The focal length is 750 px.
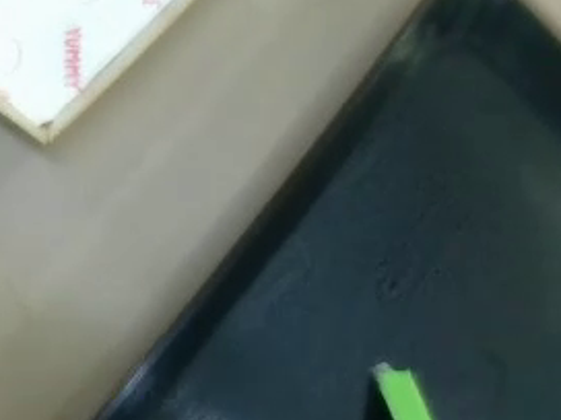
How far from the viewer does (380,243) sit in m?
0.303

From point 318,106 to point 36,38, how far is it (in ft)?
0.385

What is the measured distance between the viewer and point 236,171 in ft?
0.958

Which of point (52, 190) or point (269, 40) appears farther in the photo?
point (269, 40)

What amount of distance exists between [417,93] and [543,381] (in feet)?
0.465

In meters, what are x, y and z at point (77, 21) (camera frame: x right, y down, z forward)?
(-0.078, -0.074, 0.278)

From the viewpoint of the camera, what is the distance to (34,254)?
264 millimetres

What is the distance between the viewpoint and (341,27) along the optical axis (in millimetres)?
315

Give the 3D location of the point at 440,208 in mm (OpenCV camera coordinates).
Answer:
(68, 0, 314)

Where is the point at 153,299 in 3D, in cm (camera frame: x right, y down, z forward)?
(-4.7, 3.4, 27.6)

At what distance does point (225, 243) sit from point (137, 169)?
0.044 m

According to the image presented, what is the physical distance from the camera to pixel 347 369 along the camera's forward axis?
0.292 meters

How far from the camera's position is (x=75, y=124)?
10.78 inches

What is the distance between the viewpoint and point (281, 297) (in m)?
0.286

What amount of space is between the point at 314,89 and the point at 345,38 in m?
0.029

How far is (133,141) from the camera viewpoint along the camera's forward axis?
0.280 meters

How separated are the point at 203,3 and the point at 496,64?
0.453 ft

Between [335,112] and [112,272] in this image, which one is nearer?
[112,272]

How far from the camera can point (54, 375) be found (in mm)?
261

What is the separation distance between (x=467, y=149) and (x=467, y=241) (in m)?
0.040
